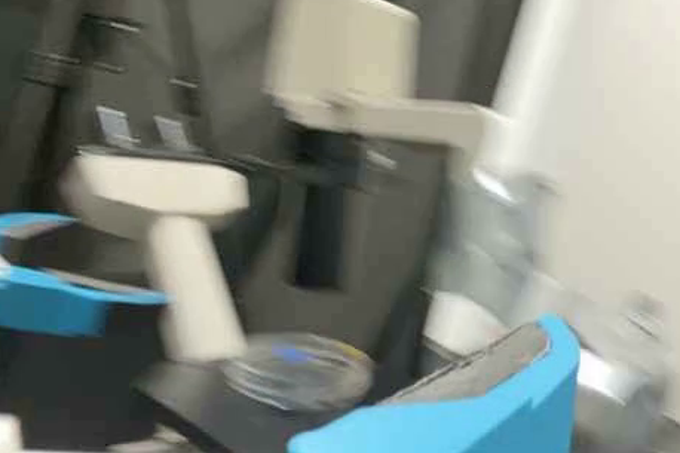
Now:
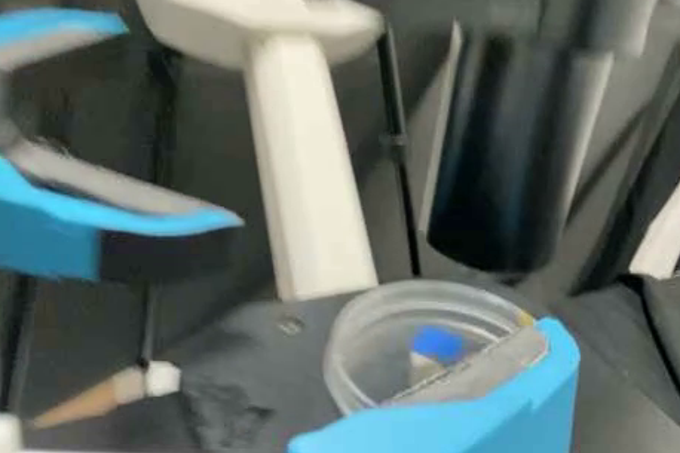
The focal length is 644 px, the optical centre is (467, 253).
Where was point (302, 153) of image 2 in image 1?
[196, 279]
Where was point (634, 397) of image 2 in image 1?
[413, 378]
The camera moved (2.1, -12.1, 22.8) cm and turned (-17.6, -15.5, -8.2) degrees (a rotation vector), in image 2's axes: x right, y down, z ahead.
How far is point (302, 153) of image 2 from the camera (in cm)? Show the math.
In image 1: (196, 279)
Lens distortion: small
With the camera's turn undone = (196, 279) rotated by (17.6, 15.5, 8.2) degrees = (391, 56)
Shift in y = 56 - 153 = -97 px
Pixels from centre = 56 - 253 = -197 px
Depth = (focal length * move down - pixels from centre * move ahead) / shift = (644 * (-12.1) - (-197) * 22.8) / (-97) = (-7792.4 - (-4491.6)) / (-97) = -3300.8 / (-97) = 34.0 cm
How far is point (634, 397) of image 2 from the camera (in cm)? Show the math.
In image 1: (413, 378)
Lens distortion: small
With the camera's turn undone = (413, 378) rotated by (17.6, 15.5, 8.2) degrees = (586, 182)
Shift in y = 182 - 397 = -215 px
Pixels from centre = 182 - 253 = -71 px
Depth = (focal length * move down - pixels from centre * move ahead) / shift = (644 * (-12.1) - (-71) * 22.8) / (-215) = (-7792.4 - (-1618.8)) / (-215) = -6173.6 / (-215) = 28.7 cm
